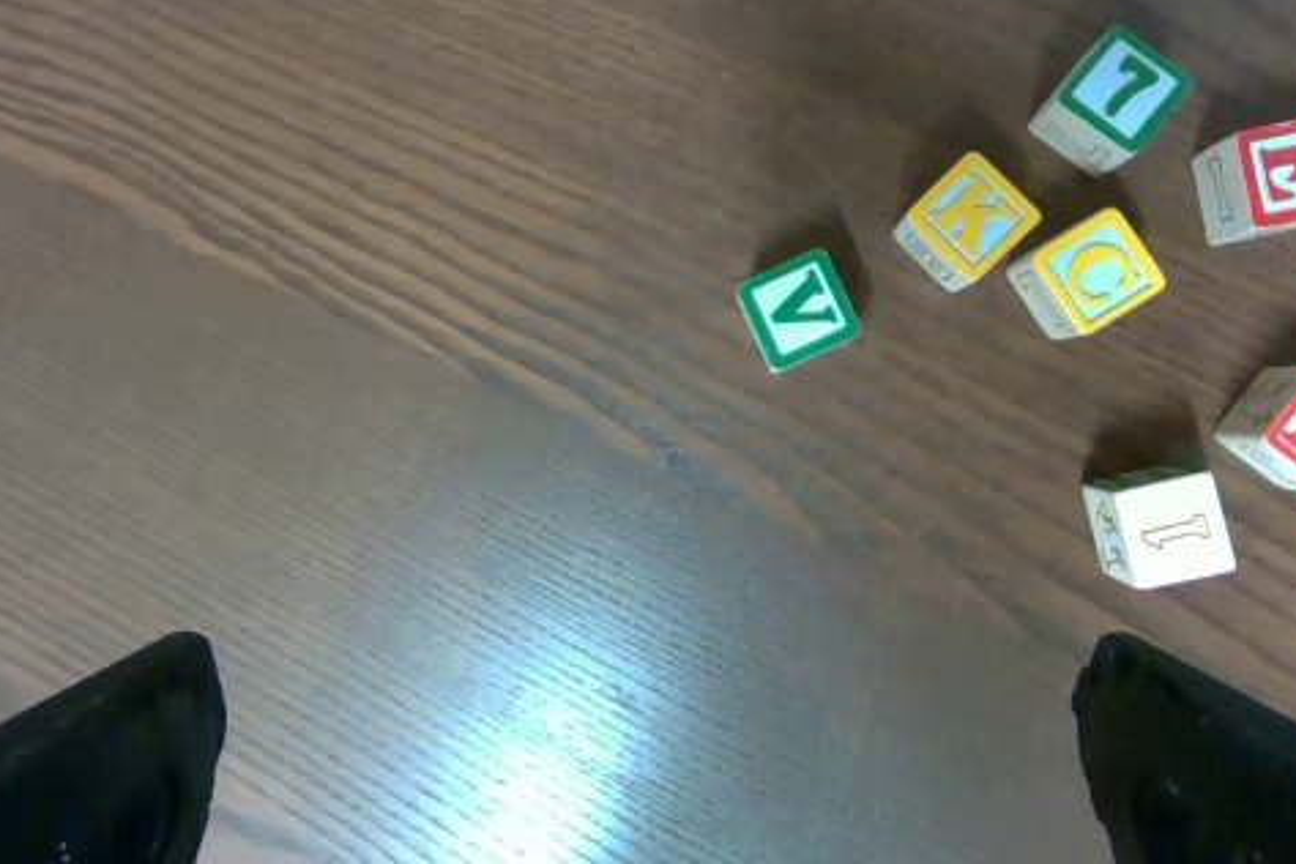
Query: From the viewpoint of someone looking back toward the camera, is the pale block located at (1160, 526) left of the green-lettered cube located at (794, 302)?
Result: yes
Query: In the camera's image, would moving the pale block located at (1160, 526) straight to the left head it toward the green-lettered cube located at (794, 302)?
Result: yes
